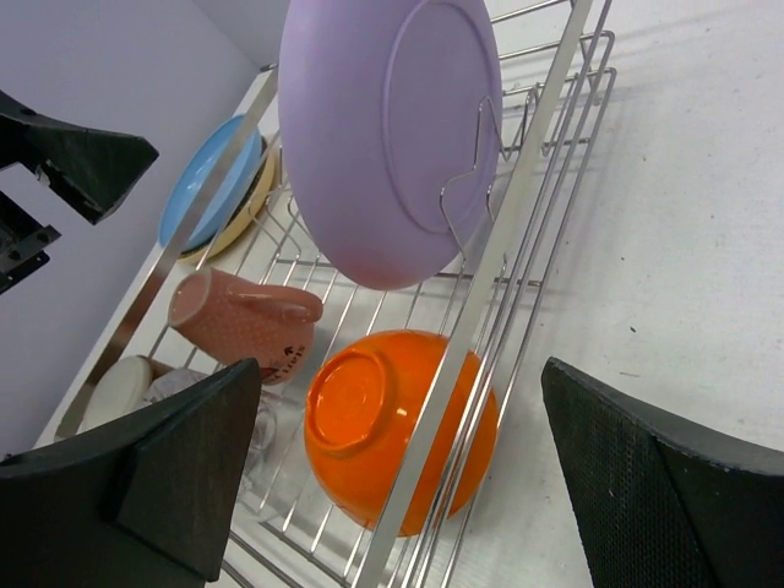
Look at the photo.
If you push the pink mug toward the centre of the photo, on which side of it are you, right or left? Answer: left
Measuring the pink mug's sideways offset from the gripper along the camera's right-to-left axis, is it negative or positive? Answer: positive
